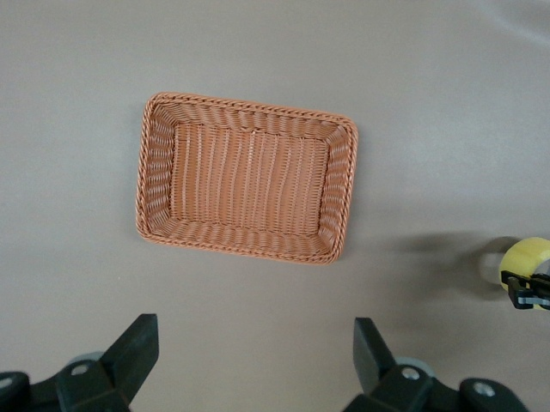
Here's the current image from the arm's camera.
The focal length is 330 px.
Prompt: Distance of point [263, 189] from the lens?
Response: I'd estimate 59.4 cm.

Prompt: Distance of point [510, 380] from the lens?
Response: I'd estimate 63.7 cm.

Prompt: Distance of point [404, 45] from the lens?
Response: I'd estimate 57.5 cm.

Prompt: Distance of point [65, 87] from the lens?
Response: I'd estimate 58.3 cm.

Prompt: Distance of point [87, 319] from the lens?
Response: I'd estimate 62.8 cm.

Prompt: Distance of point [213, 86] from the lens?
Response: I'd estimate 58.2 cm.

